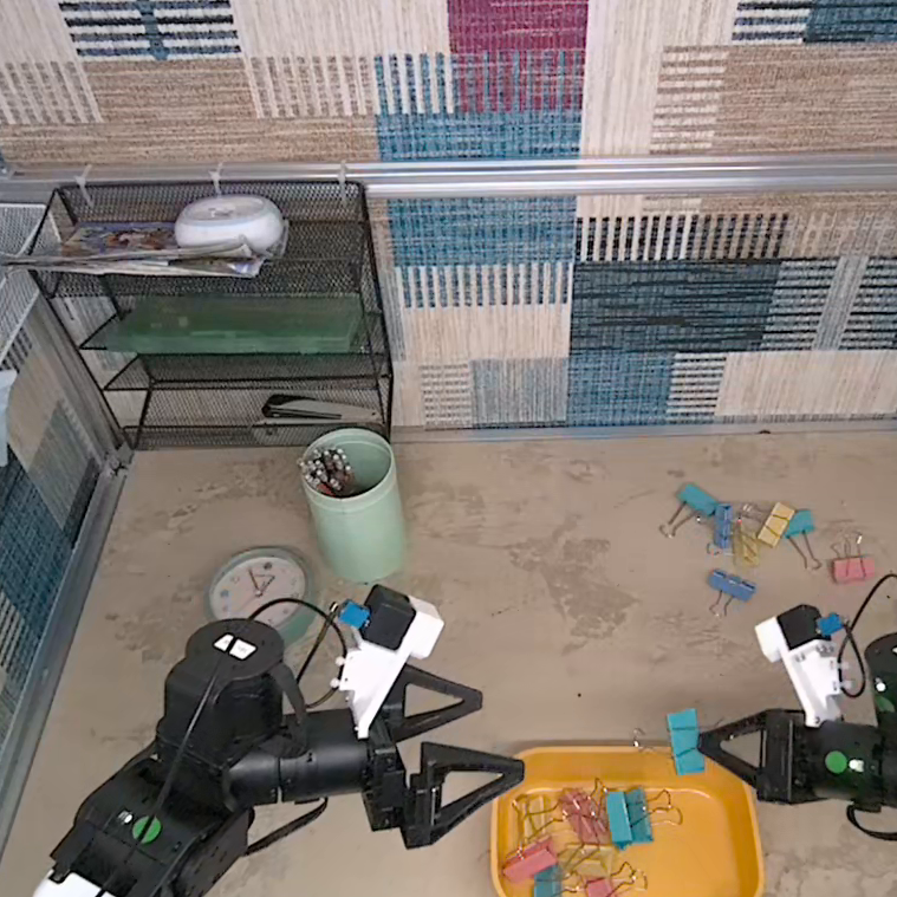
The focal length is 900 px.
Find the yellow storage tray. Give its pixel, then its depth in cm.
(548, 766), 92.3 cm
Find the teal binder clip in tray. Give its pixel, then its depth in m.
(548, 882), 0.836 m
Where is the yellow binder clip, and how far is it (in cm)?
(537, 813), 87.8 cm
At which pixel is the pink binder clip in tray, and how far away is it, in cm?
(525, 865), 84.4 cm
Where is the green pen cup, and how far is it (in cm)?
(351, 475), 96.4 cm
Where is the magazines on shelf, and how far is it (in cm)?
(127, 246), 93.6 cm
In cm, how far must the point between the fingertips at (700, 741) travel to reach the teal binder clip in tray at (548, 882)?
21.6
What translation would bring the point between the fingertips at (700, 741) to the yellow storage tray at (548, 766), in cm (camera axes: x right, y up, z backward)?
-11.8, -6.9, -17.6
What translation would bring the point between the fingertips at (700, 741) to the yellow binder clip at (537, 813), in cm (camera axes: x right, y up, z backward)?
-13.1, -10.3, -13.2
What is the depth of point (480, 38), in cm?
85.9
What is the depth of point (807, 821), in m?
0.893
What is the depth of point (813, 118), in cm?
93.0
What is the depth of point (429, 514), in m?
1.146
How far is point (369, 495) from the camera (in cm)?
97.1
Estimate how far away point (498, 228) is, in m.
1.030
